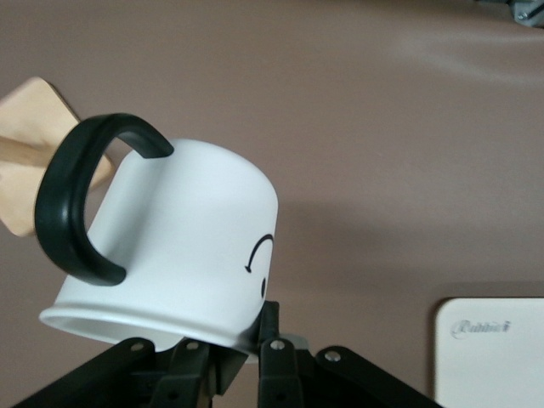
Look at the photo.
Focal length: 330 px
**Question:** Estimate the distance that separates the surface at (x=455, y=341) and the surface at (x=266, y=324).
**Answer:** Approx. 0.455 m

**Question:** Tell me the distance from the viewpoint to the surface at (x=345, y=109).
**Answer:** Approx. 0.473 m

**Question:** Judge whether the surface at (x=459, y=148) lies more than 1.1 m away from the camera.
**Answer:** No

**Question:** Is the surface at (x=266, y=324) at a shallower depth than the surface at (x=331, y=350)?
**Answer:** No

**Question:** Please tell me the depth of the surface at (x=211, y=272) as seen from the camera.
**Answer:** Approx. 0.121 m

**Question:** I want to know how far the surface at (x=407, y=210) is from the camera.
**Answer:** Approx. 0.477 m

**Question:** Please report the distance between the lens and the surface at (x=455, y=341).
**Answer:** Approx. 0.475 m

